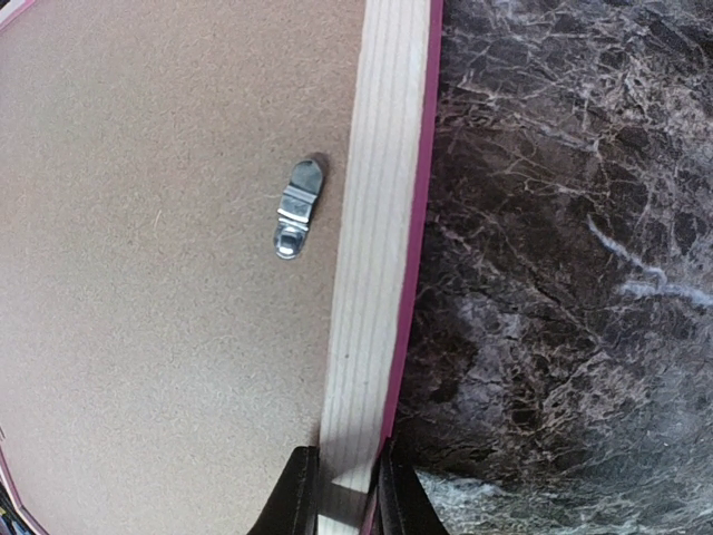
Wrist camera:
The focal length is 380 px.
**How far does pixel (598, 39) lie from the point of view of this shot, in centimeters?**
6.9

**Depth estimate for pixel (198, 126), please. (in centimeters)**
9.9

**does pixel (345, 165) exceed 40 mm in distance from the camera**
Yes

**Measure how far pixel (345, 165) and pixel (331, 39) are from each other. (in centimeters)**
3.5

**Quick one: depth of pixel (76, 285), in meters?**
0.125

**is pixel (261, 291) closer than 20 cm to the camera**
Yes

